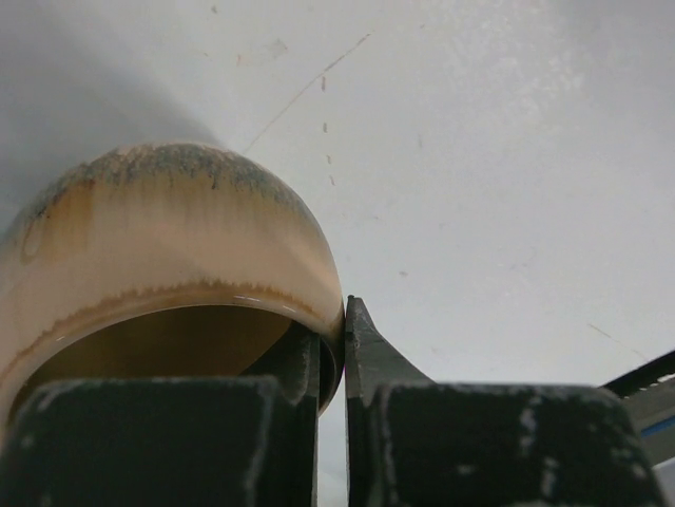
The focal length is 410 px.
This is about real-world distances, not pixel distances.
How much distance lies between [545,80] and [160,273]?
188mm

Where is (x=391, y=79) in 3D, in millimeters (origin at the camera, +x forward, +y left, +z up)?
(183, -23, 79)

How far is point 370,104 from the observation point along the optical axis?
0.19 meters

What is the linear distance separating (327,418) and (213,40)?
15.8 cm

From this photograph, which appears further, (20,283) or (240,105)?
(240,105)

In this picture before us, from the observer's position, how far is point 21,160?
0.19 meters

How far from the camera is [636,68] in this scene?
0.19m

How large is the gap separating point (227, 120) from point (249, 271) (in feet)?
0.38

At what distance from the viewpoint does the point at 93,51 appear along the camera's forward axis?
166mm

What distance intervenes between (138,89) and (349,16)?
0.310 ft

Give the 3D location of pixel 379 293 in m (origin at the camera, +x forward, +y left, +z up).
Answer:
(0.247, -0.023, -0.022)

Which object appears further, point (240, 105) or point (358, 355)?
point (240, 105)

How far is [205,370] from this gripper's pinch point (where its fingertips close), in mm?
55

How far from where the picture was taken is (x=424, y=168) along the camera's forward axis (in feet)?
0.68

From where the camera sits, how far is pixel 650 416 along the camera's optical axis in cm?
33.9

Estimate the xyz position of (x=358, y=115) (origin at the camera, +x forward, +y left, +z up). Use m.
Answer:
(0.190, -0.008, 0.065)

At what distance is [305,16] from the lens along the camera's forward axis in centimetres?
16.7

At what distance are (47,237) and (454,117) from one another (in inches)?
6.67

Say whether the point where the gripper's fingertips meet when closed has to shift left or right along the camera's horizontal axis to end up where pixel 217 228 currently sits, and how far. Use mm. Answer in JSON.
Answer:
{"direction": "left", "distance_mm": 27}

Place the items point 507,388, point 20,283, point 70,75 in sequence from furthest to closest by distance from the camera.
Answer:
point 70,75
point 20,283
point 507,388

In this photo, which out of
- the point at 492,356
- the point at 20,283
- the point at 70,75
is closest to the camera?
the point at 20,283

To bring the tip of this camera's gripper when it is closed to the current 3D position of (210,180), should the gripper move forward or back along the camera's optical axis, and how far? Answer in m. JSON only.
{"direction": "back", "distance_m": 0.044}

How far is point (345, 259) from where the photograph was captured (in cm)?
23.2

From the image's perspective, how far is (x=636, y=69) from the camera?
7.51 inches

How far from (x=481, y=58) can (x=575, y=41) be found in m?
0.04

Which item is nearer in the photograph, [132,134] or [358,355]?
[358,355]

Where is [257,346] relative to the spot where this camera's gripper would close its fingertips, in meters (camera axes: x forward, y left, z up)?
(0.003, 0.029, -0.016)
